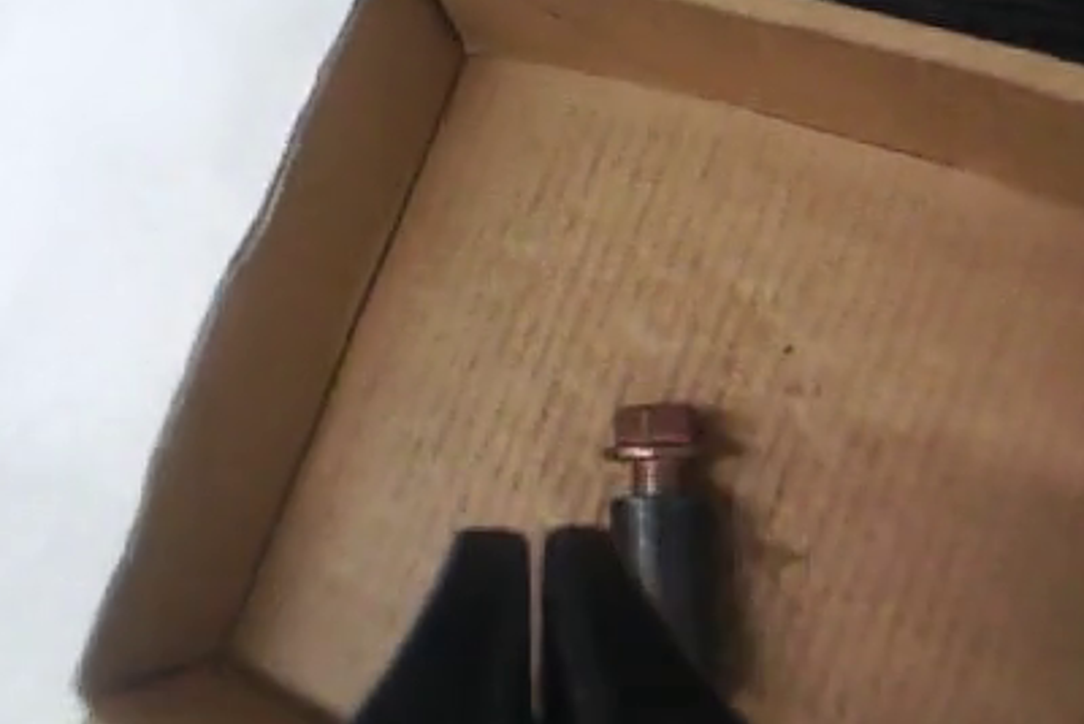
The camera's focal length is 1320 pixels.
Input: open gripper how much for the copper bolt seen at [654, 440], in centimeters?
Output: about 1.6 cm
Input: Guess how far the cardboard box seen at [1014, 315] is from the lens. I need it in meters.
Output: about 0.234 m
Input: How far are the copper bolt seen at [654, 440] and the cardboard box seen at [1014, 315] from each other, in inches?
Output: about 2.6 in
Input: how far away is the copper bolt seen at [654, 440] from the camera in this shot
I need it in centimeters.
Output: about 23.7 cm
